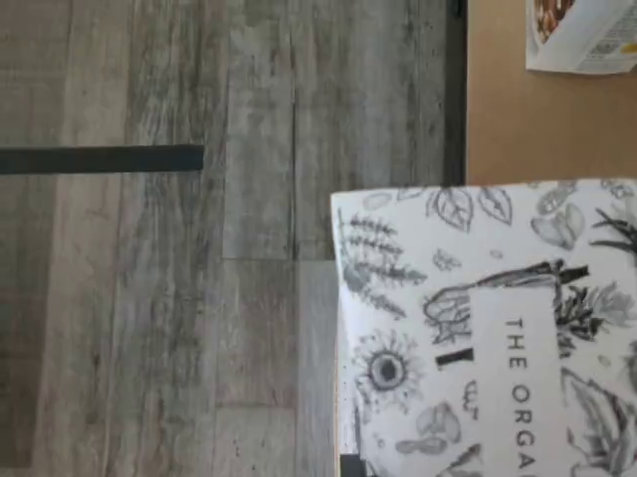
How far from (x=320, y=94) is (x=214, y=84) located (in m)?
0.08

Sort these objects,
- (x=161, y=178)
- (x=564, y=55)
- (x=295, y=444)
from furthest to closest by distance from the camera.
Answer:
(x=161, y=178) > (x=295, y=444) > (x=564, y=55)

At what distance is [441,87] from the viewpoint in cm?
42.0

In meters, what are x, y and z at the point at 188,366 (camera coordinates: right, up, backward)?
(-0.092, -0.078, -0.401)

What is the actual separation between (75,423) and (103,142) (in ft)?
0.63

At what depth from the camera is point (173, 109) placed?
426 millimetres

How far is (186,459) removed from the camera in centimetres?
39.2

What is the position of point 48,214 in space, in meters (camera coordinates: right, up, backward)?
(-0.193, 0.024, -0.419)

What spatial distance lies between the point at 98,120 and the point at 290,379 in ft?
0.74

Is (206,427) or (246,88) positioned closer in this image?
(206,427)

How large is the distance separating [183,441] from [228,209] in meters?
0.16

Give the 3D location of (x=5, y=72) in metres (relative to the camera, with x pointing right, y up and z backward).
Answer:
(-0.232, 0.128, -0.435)

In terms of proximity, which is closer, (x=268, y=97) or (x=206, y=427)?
(x=206, y=427)

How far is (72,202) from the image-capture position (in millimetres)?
420

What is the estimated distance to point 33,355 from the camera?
15.98 inches

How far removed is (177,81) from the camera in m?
0.43

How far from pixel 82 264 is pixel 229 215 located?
106 millimetres

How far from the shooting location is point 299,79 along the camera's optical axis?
42.5cm

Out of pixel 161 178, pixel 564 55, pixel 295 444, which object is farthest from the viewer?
pixel 161 178

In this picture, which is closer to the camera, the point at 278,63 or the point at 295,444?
the point at 295,444

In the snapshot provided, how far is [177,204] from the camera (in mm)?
416

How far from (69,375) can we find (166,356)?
6.6 centimetres

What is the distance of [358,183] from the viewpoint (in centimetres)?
41.4
